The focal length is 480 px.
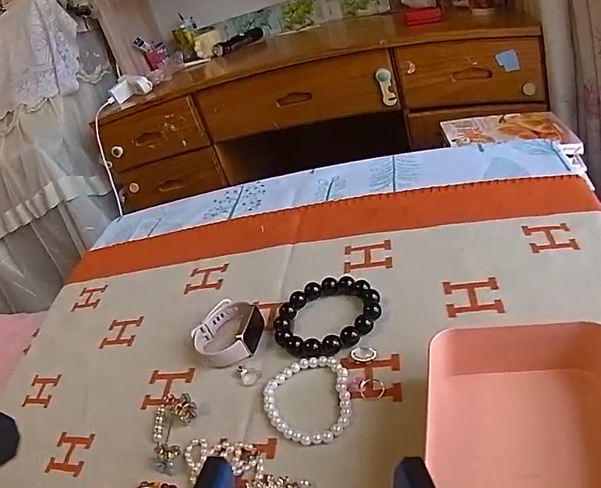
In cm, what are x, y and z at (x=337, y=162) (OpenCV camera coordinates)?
(9.7, -21.9, 125.1)

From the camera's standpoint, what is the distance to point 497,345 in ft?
0.927

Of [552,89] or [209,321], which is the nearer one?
[209,321]

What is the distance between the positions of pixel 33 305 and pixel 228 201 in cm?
129.4

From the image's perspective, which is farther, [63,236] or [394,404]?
[63,236]

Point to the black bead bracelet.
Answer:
[328,316]

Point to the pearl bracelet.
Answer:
(307, 401)

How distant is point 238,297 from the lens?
1.510ft

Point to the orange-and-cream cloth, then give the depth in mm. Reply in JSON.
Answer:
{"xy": [482, 299], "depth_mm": 363}

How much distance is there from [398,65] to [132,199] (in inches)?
33.42

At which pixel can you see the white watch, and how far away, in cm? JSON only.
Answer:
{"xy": [229, 334], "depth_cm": 41.8}

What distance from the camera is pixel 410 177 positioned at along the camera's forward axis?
56.3 centimetres

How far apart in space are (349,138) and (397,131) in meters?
0.123

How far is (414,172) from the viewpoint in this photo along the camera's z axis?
57.3 cm

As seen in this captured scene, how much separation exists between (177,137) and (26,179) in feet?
1.697

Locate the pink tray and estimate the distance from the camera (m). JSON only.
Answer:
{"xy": [545, 431], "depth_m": 0.250}

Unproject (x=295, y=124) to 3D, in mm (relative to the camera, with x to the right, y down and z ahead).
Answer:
(-12, -298, 1163)

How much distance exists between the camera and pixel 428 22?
106.9cm

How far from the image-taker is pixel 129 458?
33.1 cm

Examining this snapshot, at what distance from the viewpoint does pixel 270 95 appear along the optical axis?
1.135 meters

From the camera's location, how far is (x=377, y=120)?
1.143 m

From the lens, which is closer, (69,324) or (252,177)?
(69,324)
